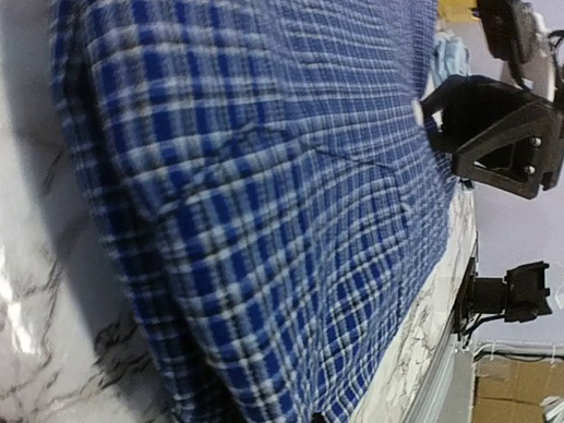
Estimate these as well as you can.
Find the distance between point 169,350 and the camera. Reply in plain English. Seen from the camera, point 169,350 lies at a depth of 0.073 m.
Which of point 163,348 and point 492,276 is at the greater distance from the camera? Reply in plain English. Of point 163,348 and point 492,276, the more distant from the viewpoint is point 492,276.
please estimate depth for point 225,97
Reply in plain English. By my estimate, point 225,97 is 0.070 m from the camera.
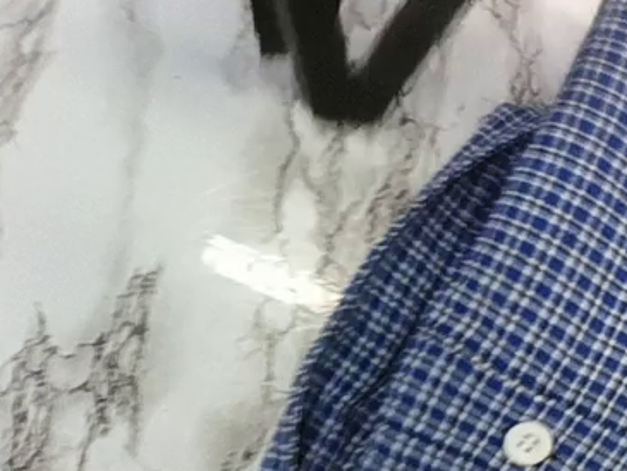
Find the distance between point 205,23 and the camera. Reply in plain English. Seen from the camera, point 205,23 lies at a depth of 0.233 m.
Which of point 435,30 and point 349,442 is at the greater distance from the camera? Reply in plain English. Of point 435,30 and point 349,442, the more distant from the viewpoint is point 349,442.
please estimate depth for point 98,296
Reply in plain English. By my estimate, point 98,296 is 0.215 m from the camera.
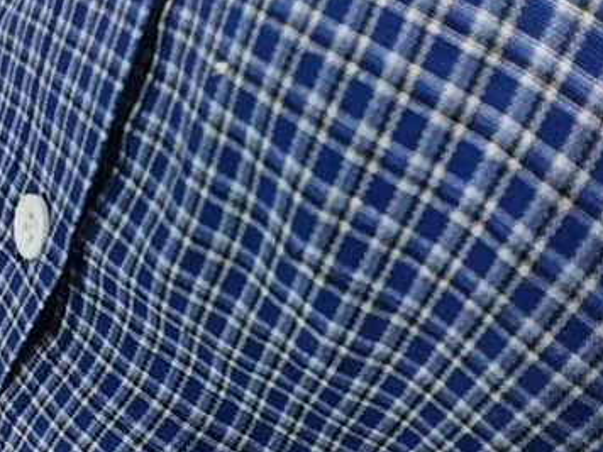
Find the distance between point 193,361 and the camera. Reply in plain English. Seen from the camera, point 193,361 lies at a depth of 0.104 m.
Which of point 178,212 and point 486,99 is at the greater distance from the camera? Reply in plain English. Of point 178,212 and point 486,99, the more distant from the viewpoint is point 178,212.
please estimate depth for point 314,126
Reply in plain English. By my estimate, point 314,126 is 0.082 m from the camera.
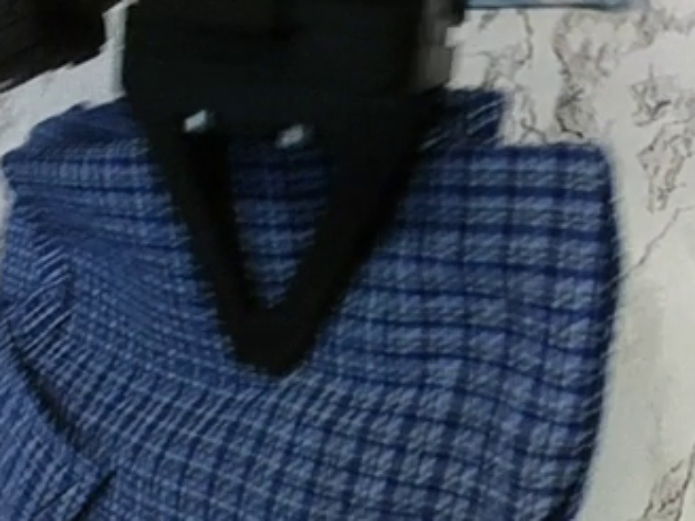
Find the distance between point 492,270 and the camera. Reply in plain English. Seen from the camera, point 492,270 lies at a depth of 0.150 m.
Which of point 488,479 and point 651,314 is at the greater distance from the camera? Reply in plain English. Of point 488,479 and point 651,314, the more distant from the viewpoint is point 651,314.
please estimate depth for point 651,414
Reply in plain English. By my estimate, point 651,414 is 0.221 m from the camera.
